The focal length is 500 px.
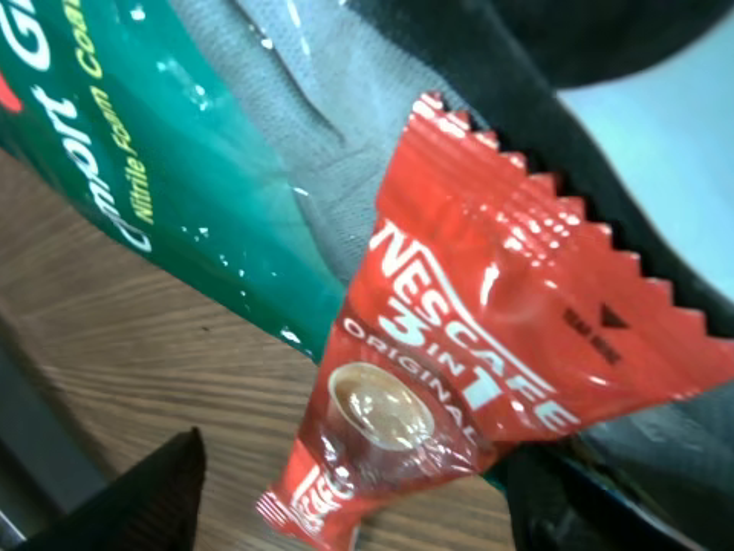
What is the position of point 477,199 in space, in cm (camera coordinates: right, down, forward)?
(1.2, -0.8, 5.6)

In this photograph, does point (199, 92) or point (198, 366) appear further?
point (198, 366)

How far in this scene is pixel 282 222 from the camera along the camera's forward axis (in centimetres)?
8.4

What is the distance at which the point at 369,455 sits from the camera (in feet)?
0.29

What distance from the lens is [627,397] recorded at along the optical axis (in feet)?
0.19

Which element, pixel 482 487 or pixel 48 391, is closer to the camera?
pixel 482 487

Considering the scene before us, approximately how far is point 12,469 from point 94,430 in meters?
0.04

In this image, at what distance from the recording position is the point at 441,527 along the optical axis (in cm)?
13.2

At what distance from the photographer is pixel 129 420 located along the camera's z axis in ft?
0.71

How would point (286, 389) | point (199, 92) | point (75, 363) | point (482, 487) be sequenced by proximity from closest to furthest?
point (199, 92), point (482, 487), point (286, 389), point (75, 363)

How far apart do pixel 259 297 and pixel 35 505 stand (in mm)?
243

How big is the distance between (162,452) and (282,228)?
41mm

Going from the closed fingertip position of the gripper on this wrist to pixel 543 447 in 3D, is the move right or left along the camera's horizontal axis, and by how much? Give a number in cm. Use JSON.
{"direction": "right", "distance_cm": 3.2}

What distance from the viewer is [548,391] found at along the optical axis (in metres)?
0.06

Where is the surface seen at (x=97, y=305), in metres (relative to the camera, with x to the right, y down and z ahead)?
(-0.095, 0.010, 0.172)

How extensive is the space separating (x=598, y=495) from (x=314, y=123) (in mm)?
66

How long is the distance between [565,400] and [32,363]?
271mm

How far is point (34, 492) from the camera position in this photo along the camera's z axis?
9.95 inches

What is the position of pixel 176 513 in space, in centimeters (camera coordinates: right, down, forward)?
(-3.1, 3.9, 8.0)

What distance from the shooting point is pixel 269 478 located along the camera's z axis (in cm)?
17.1

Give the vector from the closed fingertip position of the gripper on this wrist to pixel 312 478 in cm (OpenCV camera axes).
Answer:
(-0.9, 0.9, 1.1)

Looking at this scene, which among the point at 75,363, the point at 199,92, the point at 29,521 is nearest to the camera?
the point at 199,92

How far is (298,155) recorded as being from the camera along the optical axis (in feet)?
0.25

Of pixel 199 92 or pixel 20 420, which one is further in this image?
pixel 20 420

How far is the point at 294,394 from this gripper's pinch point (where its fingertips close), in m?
0.04

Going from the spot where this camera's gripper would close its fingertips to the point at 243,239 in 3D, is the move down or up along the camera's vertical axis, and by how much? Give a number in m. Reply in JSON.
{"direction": "up", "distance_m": 0.041}

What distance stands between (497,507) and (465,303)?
3.02 inches
